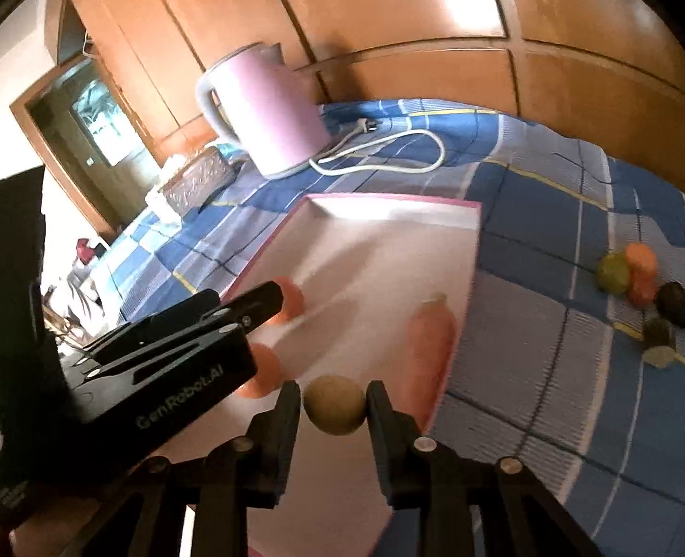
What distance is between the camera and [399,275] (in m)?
0.233

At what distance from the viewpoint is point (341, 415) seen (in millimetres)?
94

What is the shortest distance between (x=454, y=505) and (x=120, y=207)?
430.8 cm

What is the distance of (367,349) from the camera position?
19.5 cm

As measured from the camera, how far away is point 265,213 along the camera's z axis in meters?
0.391

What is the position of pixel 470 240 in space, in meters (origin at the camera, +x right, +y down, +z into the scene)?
(0.110, -0.035, 0.233)

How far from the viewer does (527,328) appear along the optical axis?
0.171 metres

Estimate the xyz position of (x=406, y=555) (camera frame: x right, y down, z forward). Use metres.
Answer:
(0.037, 0.145, 0.099)

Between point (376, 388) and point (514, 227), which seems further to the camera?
point (514, 227)

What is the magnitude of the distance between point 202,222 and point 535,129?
568 mm

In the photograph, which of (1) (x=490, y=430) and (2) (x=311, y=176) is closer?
(1) (x=490, y=430)

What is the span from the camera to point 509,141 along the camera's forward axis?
1.082ft

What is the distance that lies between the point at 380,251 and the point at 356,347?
97 mm

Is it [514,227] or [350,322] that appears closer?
[350,322]

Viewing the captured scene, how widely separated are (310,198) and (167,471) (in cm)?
29.5

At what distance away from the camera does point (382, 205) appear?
0.907 feet

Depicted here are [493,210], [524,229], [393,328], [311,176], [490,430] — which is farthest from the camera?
[311,176]

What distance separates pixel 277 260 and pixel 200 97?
388 mm

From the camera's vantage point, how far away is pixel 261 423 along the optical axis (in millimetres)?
81

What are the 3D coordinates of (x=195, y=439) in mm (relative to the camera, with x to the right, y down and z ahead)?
(-115, 122, 179)

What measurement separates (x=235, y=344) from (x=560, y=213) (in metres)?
0.308

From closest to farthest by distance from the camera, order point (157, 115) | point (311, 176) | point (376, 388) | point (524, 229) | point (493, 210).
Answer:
point (376, 388)
point (524, 229)
point (493, 210)
point (311, 176)
point (157, 115)

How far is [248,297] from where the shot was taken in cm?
13.8
